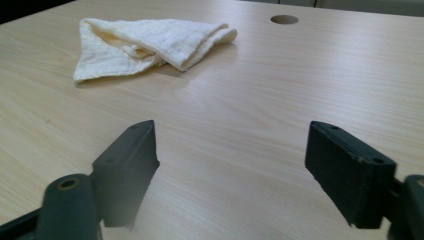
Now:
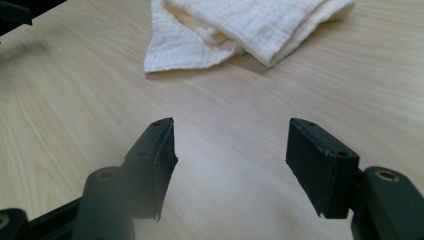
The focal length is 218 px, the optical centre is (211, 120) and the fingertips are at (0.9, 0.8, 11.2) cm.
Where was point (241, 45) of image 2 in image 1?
[158, 56]
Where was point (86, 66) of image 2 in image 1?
[6, 83]
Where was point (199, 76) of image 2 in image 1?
[126, 82]
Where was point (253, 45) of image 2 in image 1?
[168, 54]
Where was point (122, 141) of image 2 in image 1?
[53, 135]
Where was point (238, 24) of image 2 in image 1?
[155, 41]
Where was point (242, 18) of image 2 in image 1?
[158, 37]
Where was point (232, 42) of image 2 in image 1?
[152, 56]
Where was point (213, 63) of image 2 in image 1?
[137, 70]
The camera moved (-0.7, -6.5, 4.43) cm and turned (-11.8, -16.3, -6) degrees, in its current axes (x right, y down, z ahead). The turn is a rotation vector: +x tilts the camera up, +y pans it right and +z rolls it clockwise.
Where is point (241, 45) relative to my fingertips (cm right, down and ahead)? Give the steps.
In image 1: (158, 56)
Lens distortion: small
Corrected for the turn = (158, 56) rotated by (11.8, 16.3, 6) degrees = (229, 3)
Disparity in y = 3 - 45 = -42 px
Pixels from centre = 3 - 120 = -117 px
Depth = (focal length * move down - pixels from centre * move ahead) / disparity = (218 * (-6.5) - (-117) * 4.43) / (-42) = (-1417 - (-518.31)) / (-42) = -898.69 / (-42) = 21.4 cm
Right of the camera = (x - centre x) * depth / focal length = (241 - 211) * 21.4 / 218 = 2.9 cm
Down from the camera = (y - centre y) * depth / focal length = (45 - 120) * 21.4 / 218 = -7.4 cm
Offset = (right, down, depth) - fingertips = (2.9, -7.4, 21.4) - (0.9, 0.8, 11.2) = (2.0, -8.2, 10.2) cm
Between the fingers? no
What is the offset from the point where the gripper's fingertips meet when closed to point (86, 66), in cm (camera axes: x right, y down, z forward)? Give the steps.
In image 1: (6, 83)
Lens distortion: small
Corrected for the turn = (6, 83) rotated by (11.8, 16.3, 6) degrees = (98, 30)
Disparity in y = 30 - 66 = -36 px
Pixels from centre = 30 - 120 = -90 px
Depth = (focal length * move down - pixels from centre * move ahead) / disparity = (218 * (-6.5) - (-90) * 4.43) / (-36) = (-1417 - (-398.7)) / (-36) = -1018.3 / (-36) = 28.3 cm
Right of the camera = (x - centre x) * depth / focal length = (86 - 211) * 28.3 / 218 = -16.2 cm
Down from the camera = (y - centre y) * depth / focal length = (66 - 120) * 28.3 / 218 = -7.0 cm
Offset = (right, down, depth) - fingertips = (-16.2, -7.0, 28.3) - (0.9, 0.8, 11.2) = (-17.1, -7.8, 17.1) cm
Between the fingers? no
